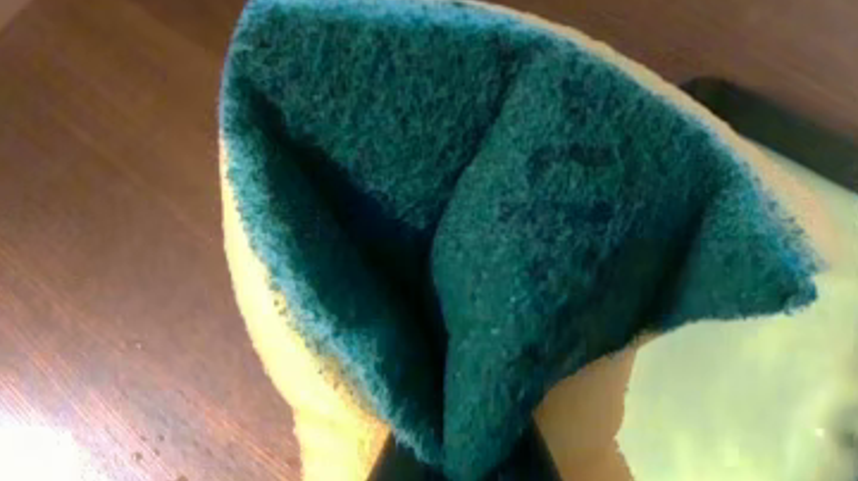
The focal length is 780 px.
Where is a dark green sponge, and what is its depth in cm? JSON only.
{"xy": [501, 215], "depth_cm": 8.4}
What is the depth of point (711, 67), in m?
0.497
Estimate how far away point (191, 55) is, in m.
0.543
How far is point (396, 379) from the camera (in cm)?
8.3
